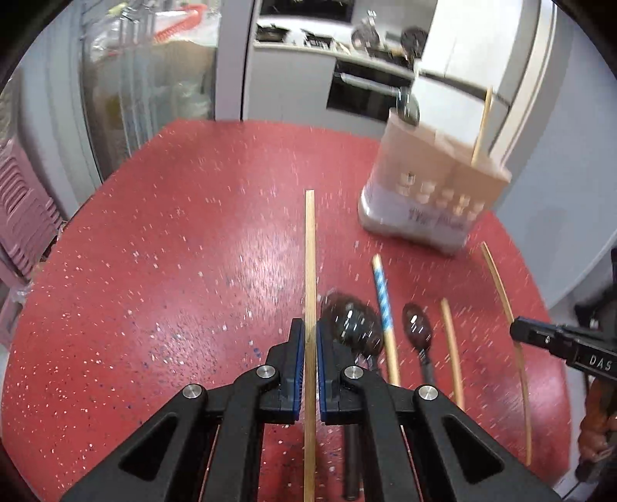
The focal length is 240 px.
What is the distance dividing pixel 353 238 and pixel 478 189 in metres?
0.158

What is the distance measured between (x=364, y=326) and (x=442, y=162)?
0.570 ft

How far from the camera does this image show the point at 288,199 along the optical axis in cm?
29.6

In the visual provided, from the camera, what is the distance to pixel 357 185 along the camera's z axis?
0.349m

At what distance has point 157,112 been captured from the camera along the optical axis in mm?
500

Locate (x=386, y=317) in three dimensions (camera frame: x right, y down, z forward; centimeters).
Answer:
(6.8, 4.9, 20.5)

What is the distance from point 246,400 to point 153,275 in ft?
0.622

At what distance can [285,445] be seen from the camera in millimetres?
130

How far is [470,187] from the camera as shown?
0.205 m

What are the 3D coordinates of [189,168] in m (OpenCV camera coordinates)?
(-0.193, -0.151, 0.317)

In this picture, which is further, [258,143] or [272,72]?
[272,72]

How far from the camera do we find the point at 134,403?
0.396ft

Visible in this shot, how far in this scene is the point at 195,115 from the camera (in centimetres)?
58.8

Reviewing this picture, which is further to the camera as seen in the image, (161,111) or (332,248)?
(161,111)

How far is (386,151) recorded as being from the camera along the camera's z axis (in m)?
0.214

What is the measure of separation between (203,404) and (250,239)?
0.649 ft

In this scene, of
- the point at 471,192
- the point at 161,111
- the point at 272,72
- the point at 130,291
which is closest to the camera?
the point at 130,291
